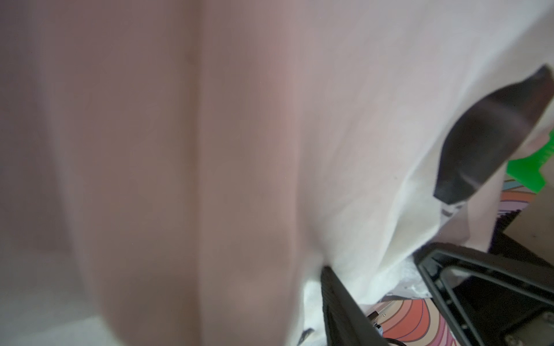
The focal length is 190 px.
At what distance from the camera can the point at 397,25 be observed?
0.163 ft

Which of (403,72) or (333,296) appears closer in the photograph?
(403,72)

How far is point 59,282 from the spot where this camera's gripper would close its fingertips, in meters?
0.07

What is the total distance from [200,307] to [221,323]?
0.40 inches

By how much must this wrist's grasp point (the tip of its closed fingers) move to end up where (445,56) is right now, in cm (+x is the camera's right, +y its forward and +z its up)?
(5.1, -3.6, 8.3)

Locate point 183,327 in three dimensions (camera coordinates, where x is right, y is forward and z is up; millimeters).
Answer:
(-36, 73, -56)

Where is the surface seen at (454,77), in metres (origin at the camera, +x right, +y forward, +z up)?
(0.056, 0.062, 0.028)

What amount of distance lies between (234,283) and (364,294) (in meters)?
0.09

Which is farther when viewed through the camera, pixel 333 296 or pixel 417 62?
pixel 333 296

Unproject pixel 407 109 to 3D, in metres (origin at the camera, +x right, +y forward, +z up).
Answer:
(0.040, 0.060, 0.018)

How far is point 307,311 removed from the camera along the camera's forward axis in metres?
0.10

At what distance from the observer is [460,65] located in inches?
2.41

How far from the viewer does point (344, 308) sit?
0.223 ft

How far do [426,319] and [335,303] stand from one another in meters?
0.78

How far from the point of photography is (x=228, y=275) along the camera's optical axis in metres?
0.07

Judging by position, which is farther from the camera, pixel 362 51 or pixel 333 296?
pixel 333 296

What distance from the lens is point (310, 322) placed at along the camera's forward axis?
10.7 cm

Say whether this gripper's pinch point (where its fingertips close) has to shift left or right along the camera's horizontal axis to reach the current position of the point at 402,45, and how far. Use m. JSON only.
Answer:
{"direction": "right", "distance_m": 0.034}

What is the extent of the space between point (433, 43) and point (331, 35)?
0.03 meters

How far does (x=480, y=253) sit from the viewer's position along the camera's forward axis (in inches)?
4.23

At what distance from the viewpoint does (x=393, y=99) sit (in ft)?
0.19

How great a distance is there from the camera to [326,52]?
0.05m

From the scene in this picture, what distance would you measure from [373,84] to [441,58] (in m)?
0.02

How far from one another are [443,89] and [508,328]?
145 mm
